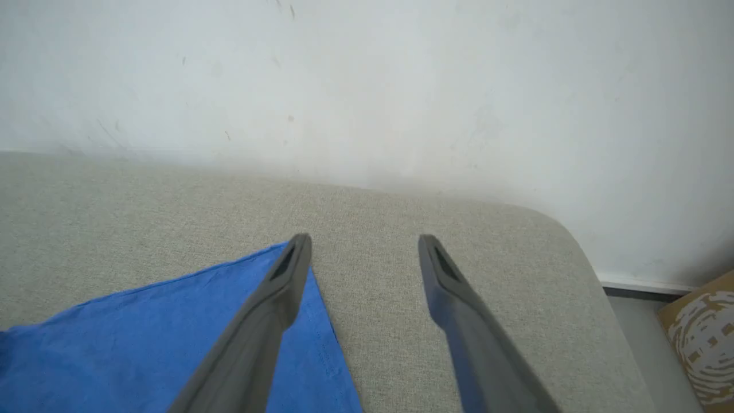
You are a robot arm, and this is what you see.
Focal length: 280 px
Which is nearer to us in this shot, the point at [347, 279] or the pale wall at [367, 86]? The point at [347, 279].
Which is nearer to us in this shot, the point at [627, 97] or the point at [602, 21]? The point at [602, 21].
Which is nearer to us in this shot, the point at [328, 26] or the point at [257, 315]? The point at [257, 315].
Which is nearer to us in this shot, the point at [189, 41] or the point at [655, 346]? The point at [189, 41].
How far apart are the point at [257, 315] and the point at [627, 97] in real space, point to point? A rough figure will do. 512 millimetres.
